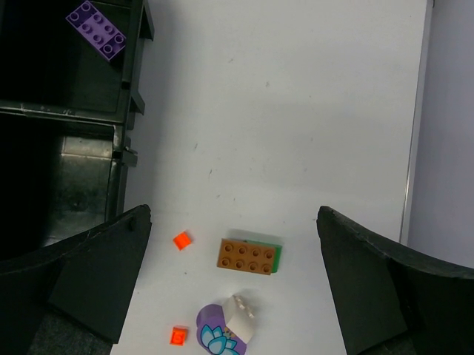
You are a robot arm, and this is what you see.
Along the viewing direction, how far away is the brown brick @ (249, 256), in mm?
332 millimeters
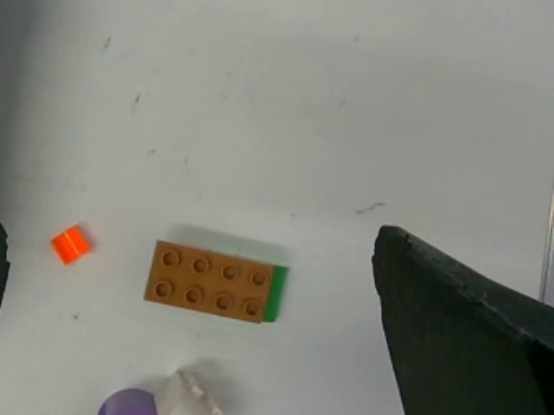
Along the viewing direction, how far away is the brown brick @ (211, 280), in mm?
335 millimeters
